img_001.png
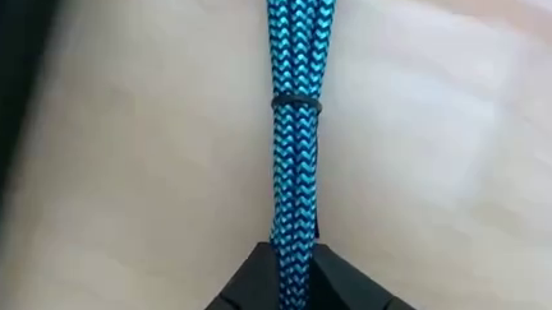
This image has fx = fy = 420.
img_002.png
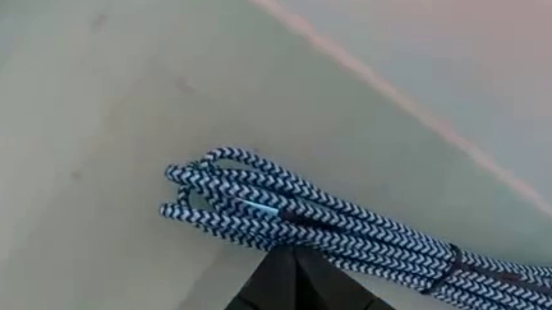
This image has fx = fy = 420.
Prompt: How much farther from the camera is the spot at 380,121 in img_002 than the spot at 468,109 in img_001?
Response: 0.026 m.

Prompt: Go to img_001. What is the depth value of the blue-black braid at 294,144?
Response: 0.098 m.

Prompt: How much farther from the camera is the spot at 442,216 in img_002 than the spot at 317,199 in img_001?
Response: 0.027 m.

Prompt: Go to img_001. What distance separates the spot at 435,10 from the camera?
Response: 0.104 m.

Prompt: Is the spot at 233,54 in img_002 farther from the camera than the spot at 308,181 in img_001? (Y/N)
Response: Y.

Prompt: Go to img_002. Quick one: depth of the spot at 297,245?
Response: 0.107 m.

